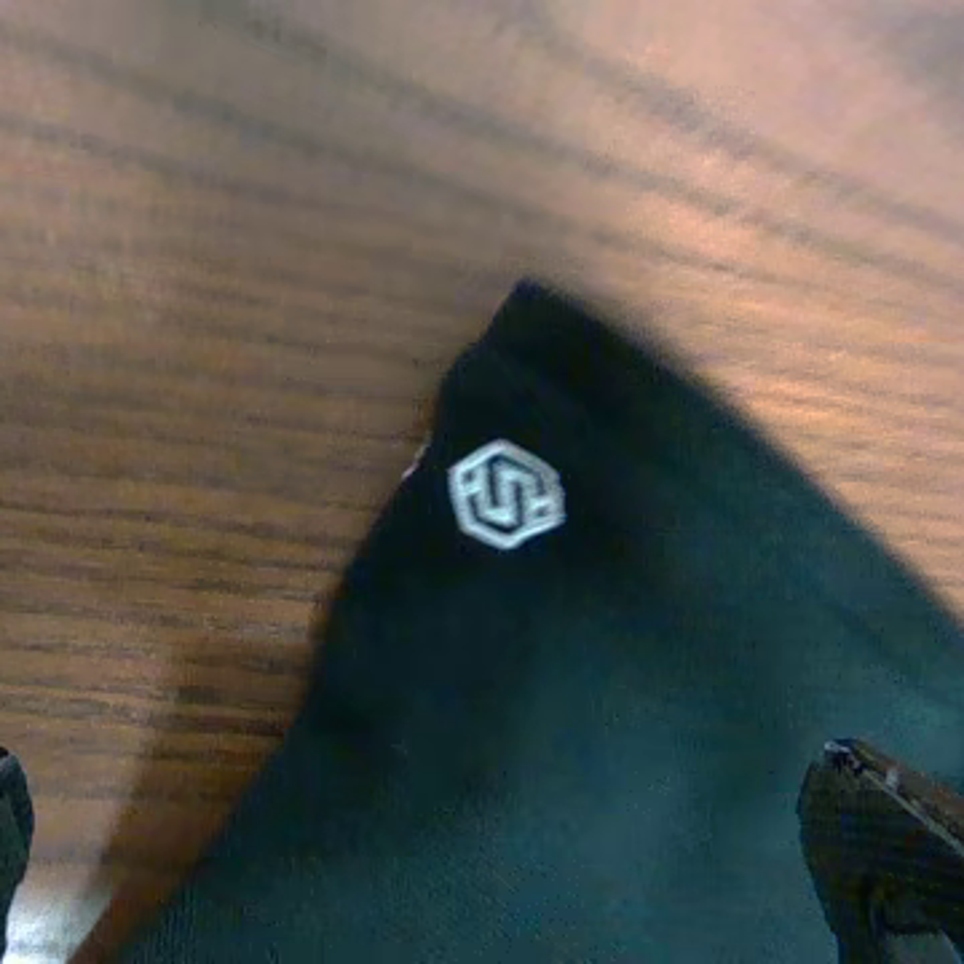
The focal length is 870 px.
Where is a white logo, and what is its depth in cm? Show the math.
Pixel: (504, 483)
Edge pixels: (455, 519), (553, 470)
Size in pixels = √((553 − 455)² + (519 − 470)²) = 110 px
True size ≈ 2.0 cm
Distance from the camera = focal length × true size / size in pixels = 870 × 2.0 / 110 = 15.8 cm
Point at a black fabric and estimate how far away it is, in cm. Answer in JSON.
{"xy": [587, 686], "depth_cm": 15.4}
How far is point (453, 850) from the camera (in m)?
0.145
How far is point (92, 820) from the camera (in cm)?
13.4
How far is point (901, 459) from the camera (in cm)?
17.9
